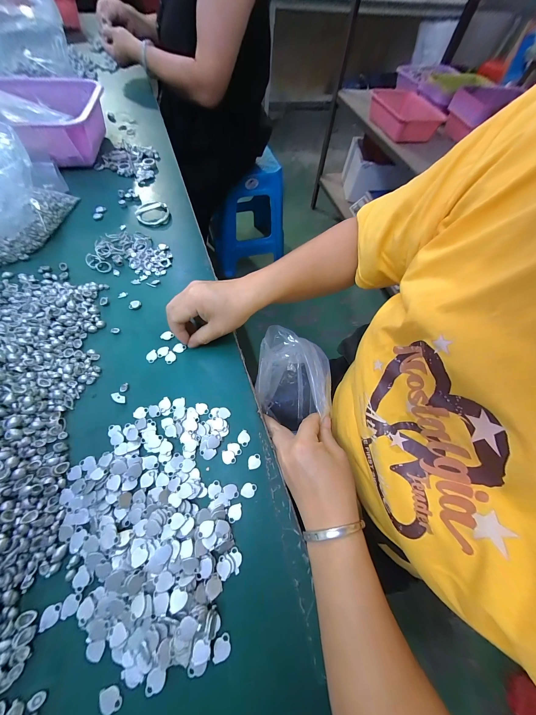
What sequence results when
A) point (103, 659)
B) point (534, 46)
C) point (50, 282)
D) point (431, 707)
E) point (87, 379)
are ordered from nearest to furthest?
point (431, 707)
point (103, 659)
point (87, 379)
point (50, 282)
point (534, 46)

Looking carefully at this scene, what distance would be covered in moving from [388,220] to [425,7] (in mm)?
2055

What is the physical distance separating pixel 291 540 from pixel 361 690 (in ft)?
0.309

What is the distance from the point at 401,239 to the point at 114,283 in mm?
392

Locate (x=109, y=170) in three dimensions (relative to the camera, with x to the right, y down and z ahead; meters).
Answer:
(-0.336, -0.396, 0.502)

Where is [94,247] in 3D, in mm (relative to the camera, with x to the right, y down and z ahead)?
(-281, -179, 384)

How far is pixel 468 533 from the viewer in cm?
14.8

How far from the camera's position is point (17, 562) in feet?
0.676

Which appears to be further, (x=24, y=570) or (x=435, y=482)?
(x=24, y=570)

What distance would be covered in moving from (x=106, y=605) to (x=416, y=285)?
0.377 metres

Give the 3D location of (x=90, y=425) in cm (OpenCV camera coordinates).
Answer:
(-20.3, 7.8, 27.1)

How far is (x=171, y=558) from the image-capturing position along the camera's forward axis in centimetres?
20.8

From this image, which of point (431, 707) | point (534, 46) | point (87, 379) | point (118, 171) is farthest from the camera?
point (534, 46)

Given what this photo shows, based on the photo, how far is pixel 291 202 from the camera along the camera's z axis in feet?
4.833

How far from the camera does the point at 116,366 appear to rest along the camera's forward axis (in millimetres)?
304

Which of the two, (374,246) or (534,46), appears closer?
(374,246)

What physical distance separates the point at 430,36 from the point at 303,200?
108.6 cm

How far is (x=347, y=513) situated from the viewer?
0.680 feet

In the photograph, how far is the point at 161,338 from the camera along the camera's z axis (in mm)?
324

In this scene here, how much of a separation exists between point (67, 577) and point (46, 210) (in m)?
0.520

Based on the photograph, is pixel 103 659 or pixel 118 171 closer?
pixel 103 659

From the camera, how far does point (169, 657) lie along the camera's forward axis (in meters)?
0.182

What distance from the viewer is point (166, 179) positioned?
494 mm
